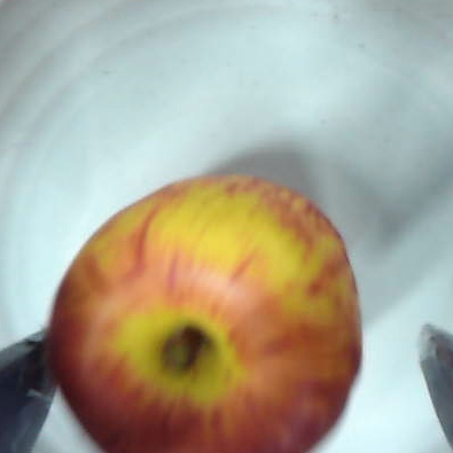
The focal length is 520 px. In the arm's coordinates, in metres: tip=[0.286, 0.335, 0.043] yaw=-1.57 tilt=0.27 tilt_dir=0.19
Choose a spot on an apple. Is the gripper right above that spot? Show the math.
Apple: at (205, 397)
Spot straight below the gripper: (244, 339)
Error right in the image: about -0.006 m
Error up in the image: about 0.000 m
Image right, in the arm's axes = (cos(yaw), sin(yaw)) = (cos(-1.57), sin(-1.57)) = (0.001, -1.000)
Image up, in the arm's axes = (-sin(yaw), cos(yaw)) = (1.000, 0.001)
Move = error right * image right + error up * image up = -0.006 * (0.001, -1.000) + 0.000 * (1.000, 0.001) = (0.000, 0.006) m
Goal = tip + move = (0.286, 0.335) + (0.000, 0.006) = (0.286, 0.341) m
Distance to move = sqrt(0.000^2 + 0.006^2) = 0.006 m
Lined up (within 0.02 m)? 0.006 < 0.02, so yes
